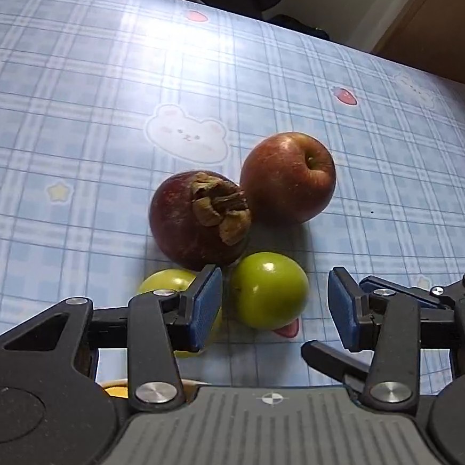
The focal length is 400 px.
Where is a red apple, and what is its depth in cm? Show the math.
Position in the image: (288, 174)
Endpoints: (240, 178), (335, 178)
Size in pixels = 335 - 240 = 95 px
Physical size ≈ 6.2 cm
Distance from the camera = focal length · physical size / size in pixels = 400 · 6.2 / 95 = 26.1 cm
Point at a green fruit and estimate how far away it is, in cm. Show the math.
Position in the image: (268, 285)
Endpoints: (264, 252), (276, 329)
Size in pixels = √((276 - 264)² + (329 - 252)²) = 78 px
Physical size ≈ 4.5 cm
Distance from the camera = focal length · physical size / size in pixels = 400 · 4.5 / 78 = 23.1 cm
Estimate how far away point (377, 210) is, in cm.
33.5
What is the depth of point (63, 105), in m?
0.27
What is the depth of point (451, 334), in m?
0.09
